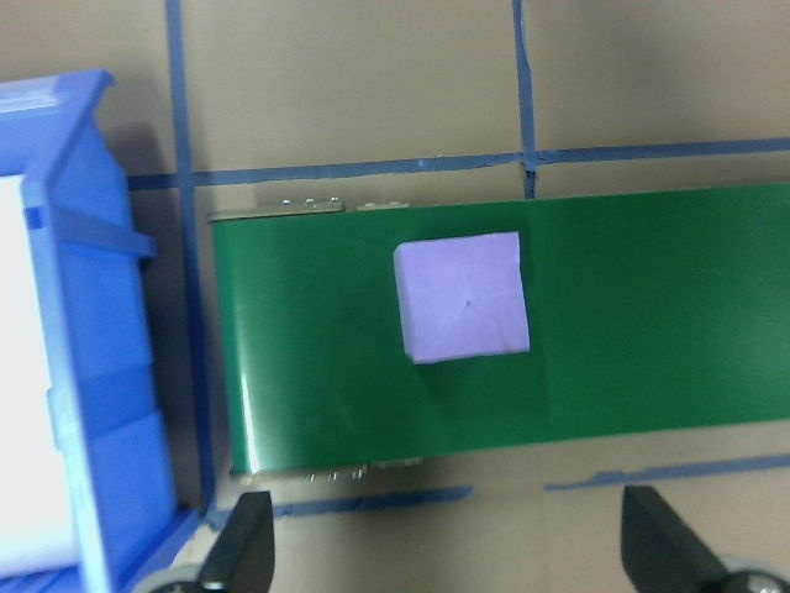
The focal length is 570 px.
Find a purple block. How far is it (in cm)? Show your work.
Position in the image: (459, 284)
Edges: (399, 304), (522, 291)
Span in pixels = √((522 − 399)² + (304 − 291)²) = 124 px
True span ≈ 6.9 cm
Distance from the camera = focal length × true span ÷ span in pixels = 570 × 6.9 ÷ 124 = 31.7 cm
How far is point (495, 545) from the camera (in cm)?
41.1
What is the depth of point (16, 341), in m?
0.363
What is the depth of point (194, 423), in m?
0.401
